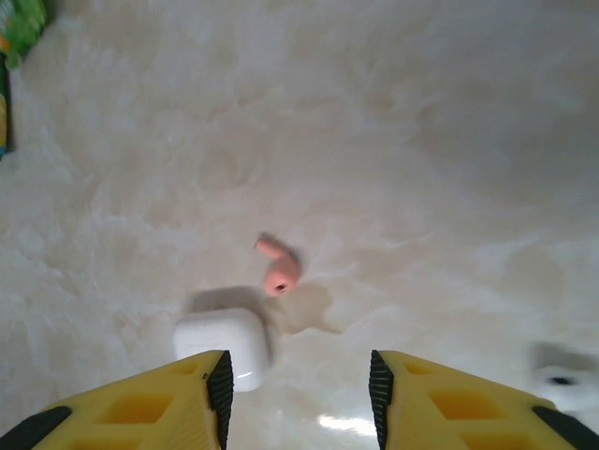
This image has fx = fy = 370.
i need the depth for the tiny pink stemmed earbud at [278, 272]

About 185 mm from the camera.

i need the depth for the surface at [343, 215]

About 179 mm from the camera.

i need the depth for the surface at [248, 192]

About 205 mm from the camera.

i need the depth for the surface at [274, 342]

About 202 mm from the camera.

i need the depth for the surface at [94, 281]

About 274 mm from the camera.

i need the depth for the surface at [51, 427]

About 58 mm from the camera.

